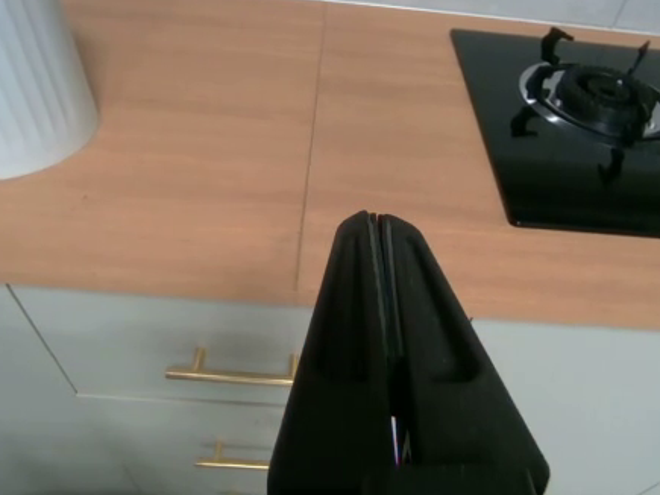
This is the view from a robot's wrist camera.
The spot at pixel 225,313 lies at roughly 0.380 m from the camera.
The spot at pixel 454,154 has a depth from the camera of 0.494 m.
The estimated distance from the spot at pixel 225,313 to the spot at pixel 648,173 is 0.434 m.
Looking through the camera, the spot at pixel 566,383 is about 0.456 m away.
In camera coordinates, the spot at pixel 484,84 has a depth of 0.590 m.
Seen from the camera, the spot at pixel 194,492 lies further off than the spot at pixel 648,173 by about 0.312 m.
The range from the camera to the spot at pixel 126,91 is 0.527 m.
